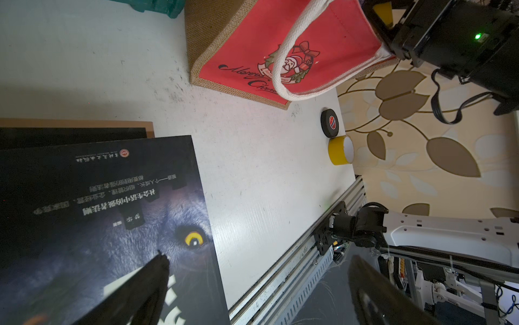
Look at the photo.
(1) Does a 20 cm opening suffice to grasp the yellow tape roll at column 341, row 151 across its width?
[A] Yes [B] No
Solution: [A] Yes
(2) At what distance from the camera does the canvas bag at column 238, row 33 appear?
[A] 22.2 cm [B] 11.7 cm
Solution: [A] 22.2 cm
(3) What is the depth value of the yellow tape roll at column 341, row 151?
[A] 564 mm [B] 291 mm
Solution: [A] 564 mm
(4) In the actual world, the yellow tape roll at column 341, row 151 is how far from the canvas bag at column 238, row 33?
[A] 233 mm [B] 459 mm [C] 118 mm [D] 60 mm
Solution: [B] 459 mm
